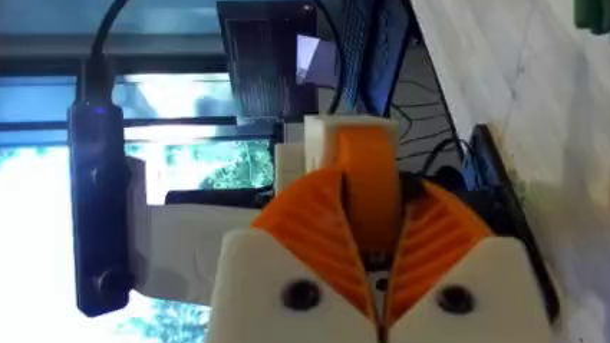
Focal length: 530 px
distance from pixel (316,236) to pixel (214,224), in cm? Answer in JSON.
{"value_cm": 18.4}
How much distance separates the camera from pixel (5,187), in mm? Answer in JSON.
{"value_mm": 3371}
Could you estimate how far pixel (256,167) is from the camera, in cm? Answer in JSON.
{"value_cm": 360.6}
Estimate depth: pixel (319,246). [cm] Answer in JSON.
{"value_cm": 16.1}
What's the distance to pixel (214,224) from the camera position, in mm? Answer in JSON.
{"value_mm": 338}
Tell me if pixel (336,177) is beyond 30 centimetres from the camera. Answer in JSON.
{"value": false}
